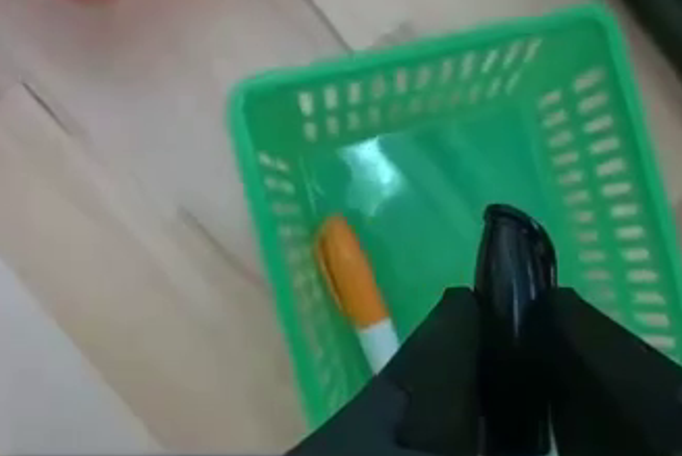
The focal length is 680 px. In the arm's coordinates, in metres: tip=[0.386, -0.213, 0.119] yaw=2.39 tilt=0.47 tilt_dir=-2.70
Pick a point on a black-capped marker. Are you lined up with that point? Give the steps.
Black-capped marker: pixel (510, 286)
Spot straight below the gripper: (509, 309)
Error right in the image ≈ -0.003 m
Error up in the image ≈ 0.004 m
Image right, in the arm's axes = (cos(yaw), sin(yaw)) = (cos(2.39), sin(2.39)) = (-0.731, 0.683)
Image up, in the arm's axes = (-sin(yaw), cos(yaw)) = (-0.683, -0.731)
Move = error right · image right + error up · image up = -0.003 · (-0.731, 0.683) + 0.004 · (-0.683, -0.731) = (-0.001, -0.005) m
New position = tip + move = (0.386, -0.213) + (-0.001, -0.005) = (0.385, -0.218) m
Distance to move = √((-0.001)² + (-0.005)²) = 0.005 m
Lined up (within 0.02 m)? 0.005 < 0.02, so yes
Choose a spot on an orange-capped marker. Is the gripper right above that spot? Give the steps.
Orange-capped marker: pixel (350, 280)
Spot straight below the gripper: (509, 309)
Error right in the image ≈ -0.021 m
Error up in the image ≈ 0.000 m
Image right, in the arm's axes = (cos(yaw), sin(yaw)) = (cos(2.39), sin(2.39)) = (-0.731, 0.683)
Image up, in the arm's axes = (-sin(yaw), cos(yaw)) = (-0.683, -0.731)
Move = error right · image right + error up · image up = -0.021 · (-0.731, 0.683) + 0.000 · (-0.683, -0.731) = (0.015, -0.014) m
New position = tip + move = (0.386, -0.213) + (0.015, -0.014) = (0.401, -0.227) m
Distance to move = √(0.015² + (-0.014)²) = 0.021 m
Lined up (within 0.02 m)? 0.021 ≥ 0.02, so no
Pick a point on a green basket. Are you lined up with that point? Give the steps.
Green basket: pixel (612, 173)
Spot straight below the gripper: (509, 309)
Error right in the image ≈ 0.061 m
Error up in the image ≈ 0.033 m
Image right, in the arm's axes = (cos(yaw), sin(yaw)) = (cos(2.39), sin(2.39)) = (-0.731, 0.683)
Image up, in the arm's axes = (-sin(yaw), cos(yaw)) = (-0.683, -0.731)
Move = error right · image right + error up · image up = 0.061 · (-0.731, 0.683) + 0.033 · (-0.683, -0.731) = (-0.067, 0.018) m
New position = tip + move = (0.386, -0.213) + (-0.067, 0.018) = (0.319, -0.195) m
Distance to move = √((-0.067)² + 0.018²) = 0.069 m
Lined up (within 0.02 m)? 0.069 ≥ 0.02, so no
